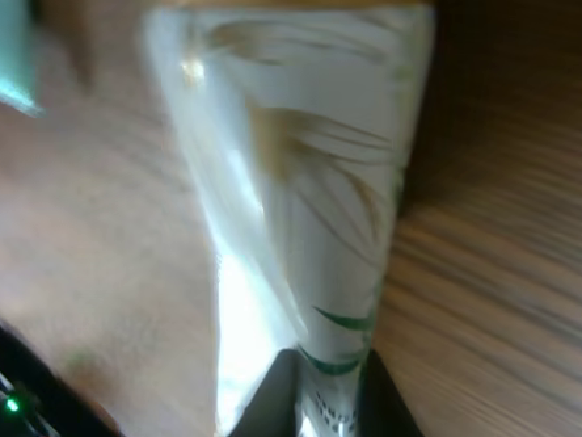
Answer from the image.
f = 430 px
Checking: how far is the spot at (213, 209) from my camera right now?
Around 15.4 centimeters.
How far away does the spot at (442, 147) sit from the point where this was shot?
Somewhere near 9.2 centimeters.
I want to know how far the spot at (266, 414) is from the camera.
I'd estimate 6.6 centimeters.
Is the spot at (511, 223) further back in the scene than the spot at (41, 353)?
no
